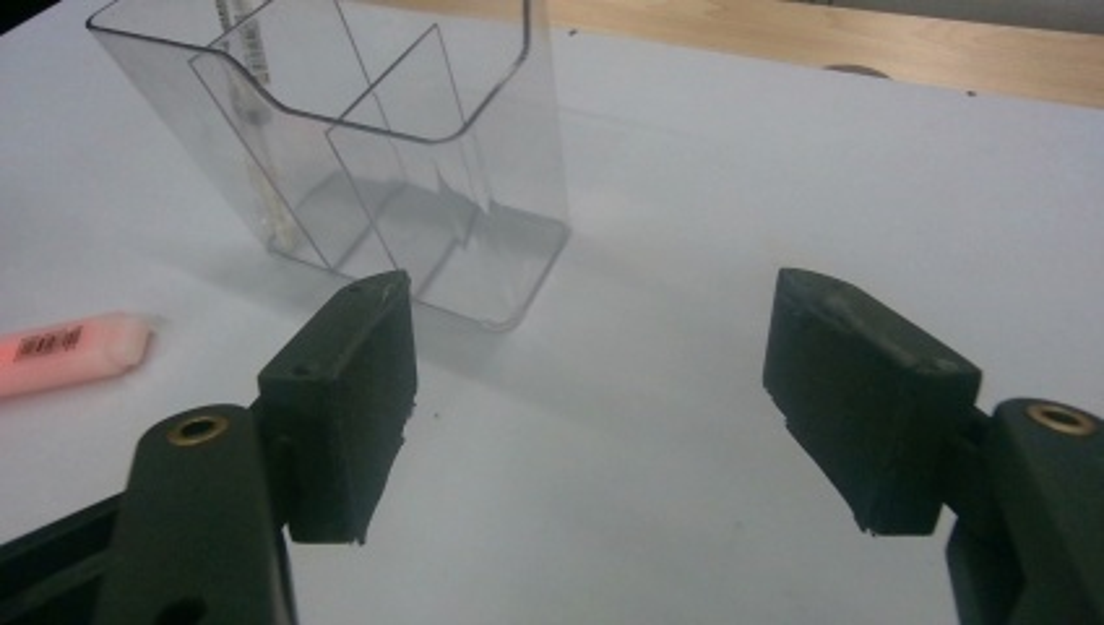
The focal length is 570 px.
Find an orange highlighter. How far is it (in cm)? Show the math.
Pixel: (82, 350)
Edges: (68, 323), (79, 382)
Apparent size = sqrt((79 - 68)**2 + (382 - 323)**2) = 60 px
True size ~ 2.3 cm
Depth = focal length * true size / apparent size = 570 * 2.3 / 60 = 21.9 cm
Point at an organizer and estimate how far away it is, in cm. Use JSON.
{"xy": [363, 199], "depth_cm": 17.4}
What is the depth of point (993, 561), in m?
0.06
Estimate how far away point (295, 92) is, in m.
0.22
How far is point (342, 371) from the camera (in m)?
0.07
